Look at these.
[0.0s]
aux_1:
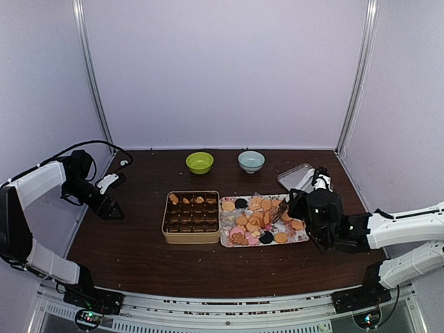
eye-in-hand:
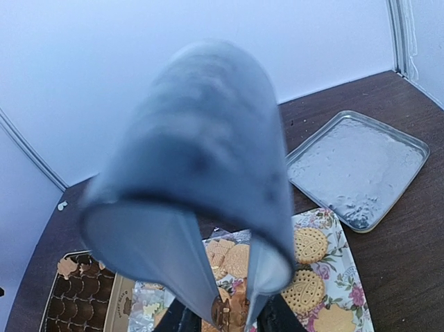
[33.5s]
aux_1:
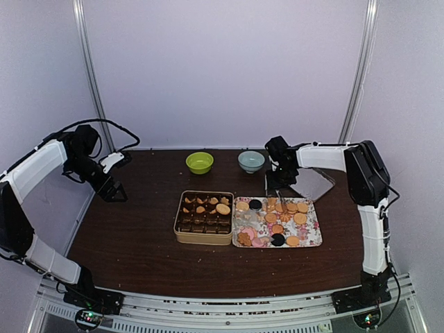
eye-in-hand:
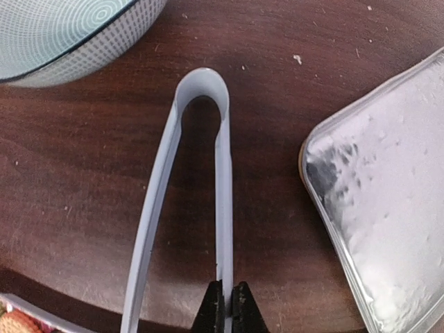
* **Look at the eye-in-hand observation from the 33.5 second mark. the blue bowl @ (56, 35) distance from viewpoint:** 3.8 inches
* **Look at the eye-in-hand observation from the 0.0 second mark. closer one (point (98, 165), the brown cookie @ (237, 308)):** The brown cookie @ (237, 308)
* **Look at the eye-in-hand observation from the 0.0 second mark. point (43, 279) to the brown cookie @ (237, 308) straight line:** 24.8 inches
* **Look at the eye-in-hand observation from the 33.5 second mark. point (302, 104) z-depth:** 4.6 inches
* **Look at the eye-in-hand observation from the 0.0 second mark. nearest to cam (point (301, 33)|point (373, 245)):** Point (373, 245)
